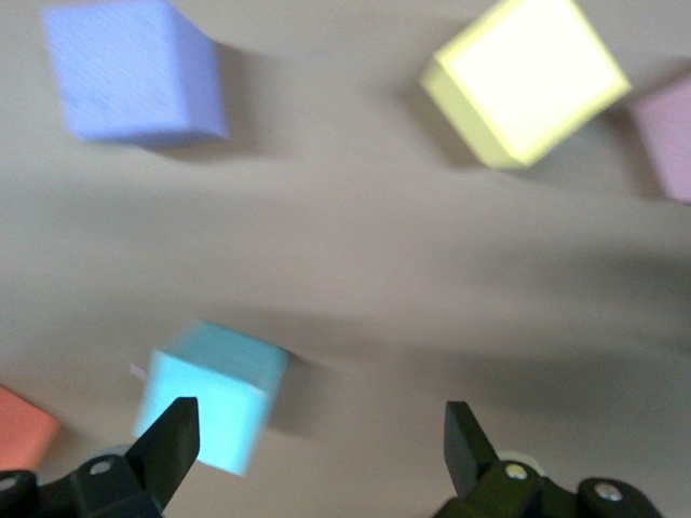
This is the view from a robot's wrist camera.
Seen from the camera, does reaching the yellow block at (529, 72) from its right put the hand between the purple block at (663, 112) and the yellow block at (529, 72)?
Yes
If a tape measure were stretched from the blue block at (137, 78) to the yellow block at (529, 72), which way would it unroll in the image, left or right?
Right
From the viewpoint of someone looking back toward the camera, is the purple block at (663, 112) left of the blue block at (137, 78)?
Yes
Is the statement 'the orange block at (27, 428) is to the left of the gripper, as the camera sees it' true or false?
True
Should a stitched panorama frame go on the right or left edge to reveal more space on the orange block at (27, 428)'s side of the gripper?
Left
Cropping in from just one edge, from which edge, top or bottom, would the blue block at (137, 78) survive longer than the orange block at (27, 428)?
Bottom
